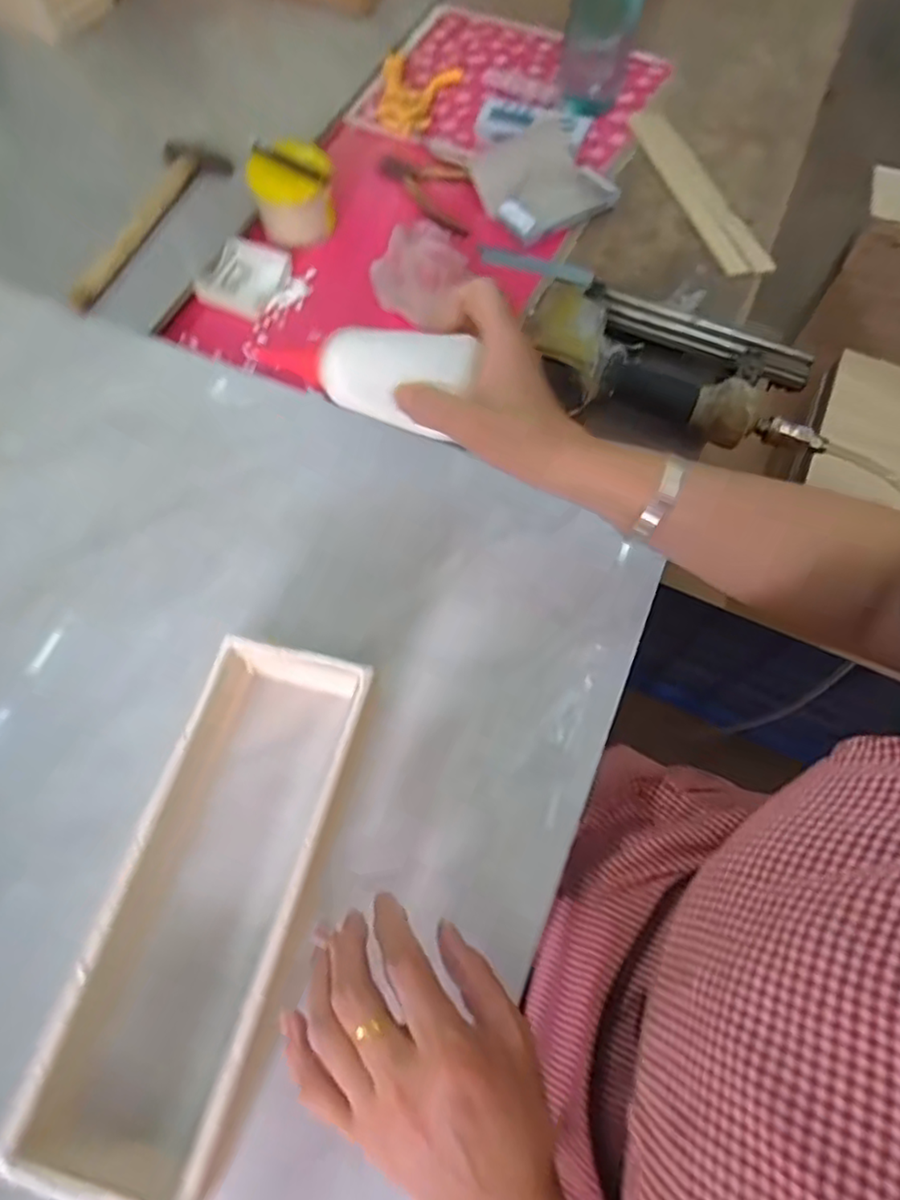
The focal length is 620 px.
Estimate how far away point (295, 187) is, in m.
0.60
